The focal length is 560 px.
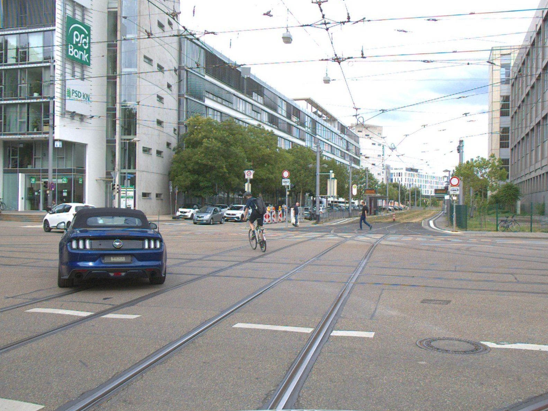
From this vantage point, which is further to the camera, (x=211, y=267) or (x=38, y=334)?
(x=211, y=267)

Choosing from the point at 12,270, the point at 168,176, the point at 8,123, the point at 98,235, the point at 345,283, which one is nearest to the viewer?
the point at 98,235

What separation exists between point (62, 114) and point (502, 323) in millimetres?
50346

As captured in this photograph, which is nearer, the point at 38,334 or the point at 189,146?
the point at 38,334

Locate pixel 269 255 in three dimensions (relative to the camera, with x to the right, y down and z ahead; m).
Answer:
(-0.13, 1.46, 17.30)

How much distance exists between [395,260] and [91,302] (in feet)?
31.4

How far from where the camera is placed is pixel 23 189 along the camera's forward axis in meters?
55.3

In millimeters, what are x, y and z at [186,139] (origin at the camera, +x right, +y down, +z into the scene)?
(-9460, -6796, 60463)

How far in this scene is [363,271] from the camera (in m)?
13.1

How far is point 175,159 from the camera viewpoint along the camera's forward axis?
59038 mm

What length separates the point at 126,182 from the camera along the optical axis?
1946 inches

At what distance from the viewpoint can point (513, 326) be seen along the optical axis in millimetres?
7136

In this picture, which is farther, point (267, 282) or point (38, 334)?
point (267, 282)

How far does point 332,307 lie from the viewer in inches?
334

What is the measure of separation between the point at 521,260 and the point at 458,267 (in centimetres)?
322

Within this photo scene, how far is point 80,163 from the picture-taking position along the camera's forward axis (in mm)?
54608

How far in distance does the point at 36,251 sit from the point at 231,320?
40.6ft

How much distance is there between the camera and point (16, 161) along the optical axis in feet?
191

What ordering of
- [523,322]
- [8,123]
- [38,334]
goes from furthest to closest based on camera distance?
[8,123] > [523,322] > [38,334]

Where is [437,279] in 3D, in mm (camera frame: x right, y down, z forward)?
(3481, 1499, 11931)

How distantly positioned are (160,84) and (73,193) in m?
14.3

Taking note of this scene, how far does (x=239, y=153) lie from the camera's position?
59.0 m

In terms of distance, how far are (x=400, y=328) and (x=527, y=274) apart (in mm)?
7363
